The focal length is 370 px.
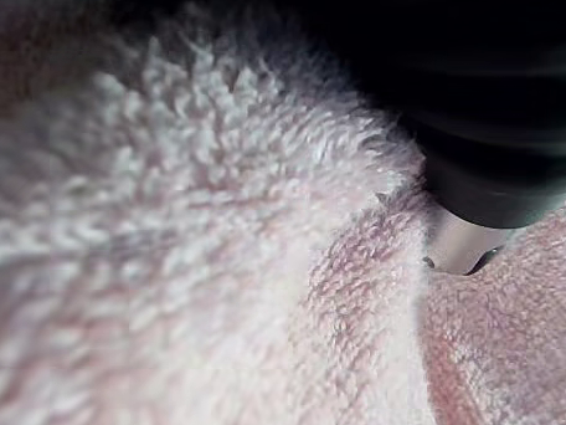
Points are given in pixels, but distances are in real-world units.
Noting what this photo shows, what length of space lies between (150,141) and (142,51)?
0.043 ft

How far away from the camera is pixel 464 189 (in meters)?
0.070

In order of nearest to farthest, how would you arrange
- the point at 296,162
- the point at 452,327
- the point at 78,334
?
the point at 78,334 < the point at 296,162 < the point at 452,327

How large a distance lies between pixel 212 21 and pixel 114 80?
1.9cm

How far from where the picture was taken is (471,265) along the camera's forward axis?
9.2 centimetres

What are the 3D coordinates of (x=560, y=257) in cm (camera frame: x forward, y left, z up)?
(9.8, -7.4, -1.2)

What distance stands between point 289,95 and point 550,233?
0.267 ft

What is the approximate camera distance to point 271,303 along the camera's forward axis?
0.071 metres

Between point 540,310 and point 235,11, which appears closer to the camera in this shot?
point 235,11

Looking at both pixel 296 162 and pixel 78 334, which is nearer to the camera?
pixel 78 334

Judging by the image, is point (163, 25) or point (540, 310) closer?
point (163, 25)

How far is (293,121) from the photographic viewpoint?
2.68 inches

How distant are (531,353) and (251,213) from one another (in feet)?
0.279

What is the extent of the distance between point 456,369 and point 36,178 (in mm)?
96

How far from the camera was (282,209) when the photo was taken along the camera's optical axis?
0.230 feet

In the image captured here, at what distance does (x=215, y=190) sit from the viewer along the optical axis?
0.062 metres

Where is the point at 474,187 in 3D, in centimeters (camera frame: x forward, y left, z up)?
(7.0, -3.7, 0.5)

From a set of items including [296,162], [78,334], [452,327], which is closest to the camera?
[78,334]

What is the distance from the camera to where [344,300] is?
0.248 feet

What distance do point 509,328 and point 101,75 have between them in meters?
0.102

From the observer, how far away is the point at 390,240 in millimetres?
76

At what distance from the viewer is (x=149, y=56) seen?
2.17 inches

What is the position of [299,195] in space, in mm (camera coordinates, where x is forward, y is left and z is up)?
(72, -3, 3)
